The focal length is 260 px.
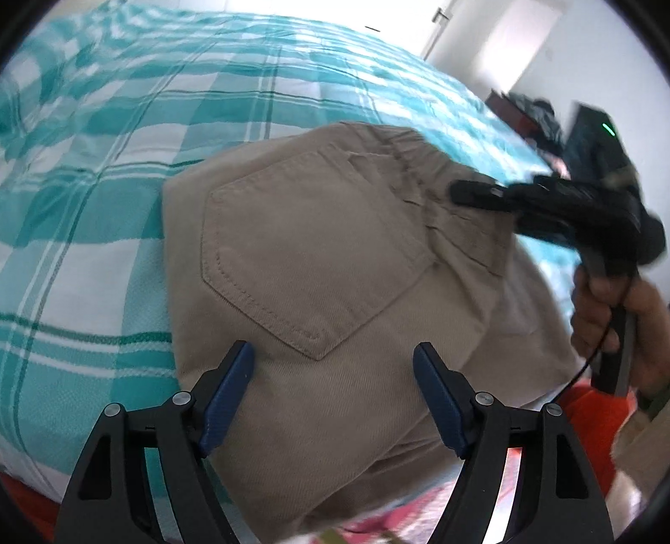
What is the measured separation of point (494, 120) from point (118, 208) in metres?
1.014

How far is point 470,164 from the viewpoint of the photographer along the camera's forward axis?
1.238 feet

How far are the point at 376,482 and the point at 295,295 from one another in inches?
4.57

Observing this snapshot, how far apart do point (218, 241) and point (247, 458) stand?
4.63 inches

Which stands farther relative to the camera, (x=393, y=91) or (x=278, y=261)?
(x=393, y=91)

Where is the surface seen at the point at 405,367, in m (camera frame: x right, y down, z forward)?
(0.039, 0.053, 0.135)

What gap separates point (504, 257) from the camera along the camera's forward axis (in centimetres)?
17.0

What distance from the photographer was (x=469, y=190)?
167 mm

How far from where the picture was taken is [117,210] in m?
0.150

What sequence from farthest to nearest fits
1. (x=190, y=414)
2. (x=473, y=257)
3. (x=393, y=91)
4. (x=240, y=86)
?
(x=393, y=91), (x=240, y=86), (x=473, y=257), (x=190, y=414)

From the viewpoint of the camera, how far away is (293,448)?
100mm

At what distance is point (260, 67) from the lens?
350mm

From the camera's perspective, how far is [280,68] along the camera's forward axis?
0.363 meters

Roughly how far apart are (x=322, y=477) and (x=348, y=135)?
0.814 feet

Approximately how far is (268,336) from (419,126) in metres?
0.418

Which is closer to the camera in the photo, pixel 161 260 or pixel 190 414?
pixel 190 414

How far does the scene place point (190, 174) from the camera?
169 mm

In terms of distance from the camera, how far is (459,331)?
158mm

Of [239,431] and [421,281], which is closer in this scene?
[239,431]

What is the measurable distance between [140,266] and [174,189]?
0.063 meters

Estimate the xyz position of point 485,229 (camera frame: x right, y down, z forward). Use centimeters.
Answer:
(11.5, -3.3, 17.5)

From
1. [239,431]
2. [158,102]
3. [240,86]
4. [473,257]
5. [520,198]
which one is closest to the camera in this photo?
[239,431]

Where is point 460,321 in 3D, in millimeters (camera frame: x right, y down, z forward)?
(86, 33, 162)
